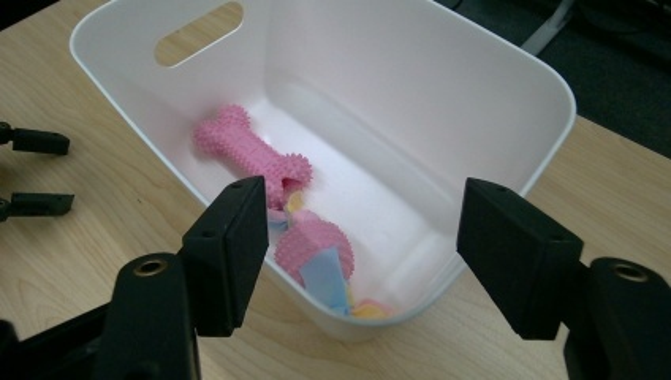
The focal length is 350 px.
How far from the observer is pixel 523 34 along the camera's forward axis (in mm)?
1414

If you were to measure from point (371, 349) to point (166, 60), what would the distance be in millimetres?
376

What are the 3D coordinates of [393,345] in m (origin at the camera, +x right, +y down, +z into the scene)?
(0.043, 0.116, 0.255)

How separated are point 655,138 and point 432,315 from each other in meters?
1.391

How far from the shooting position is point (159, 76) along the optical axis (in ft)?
0.878

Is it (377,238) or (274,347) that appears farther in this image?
(377,238)

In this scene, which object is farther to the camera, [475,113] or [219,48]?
[219,48]

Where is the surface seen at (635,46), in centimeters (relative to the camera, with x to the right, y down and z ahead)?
(121.5, -57.8, 138.4)

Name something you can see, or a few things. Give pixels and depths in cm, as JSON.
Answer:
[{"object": "bin", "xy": [508, 59], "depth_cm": 20.2}, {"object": "pink spiky bone toy", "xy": [255, 151], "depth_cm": 29.8}]

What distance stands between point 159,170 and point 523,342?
1.131 feet

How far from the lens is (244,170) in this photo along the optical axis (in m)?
0.306

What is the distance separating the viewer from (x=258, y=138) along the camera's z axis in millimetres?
310

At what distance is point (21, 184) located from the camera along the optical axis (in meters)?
0.323

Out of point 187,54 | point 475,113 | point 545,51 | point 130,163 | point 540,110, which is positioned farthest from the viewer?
point 545,51

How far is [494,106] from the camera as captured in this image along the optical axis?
0.741ft

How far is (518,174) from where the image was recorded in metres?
0.222

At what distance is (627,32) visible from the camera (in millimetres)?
1425

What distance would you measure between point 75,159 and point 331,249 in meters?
0.277
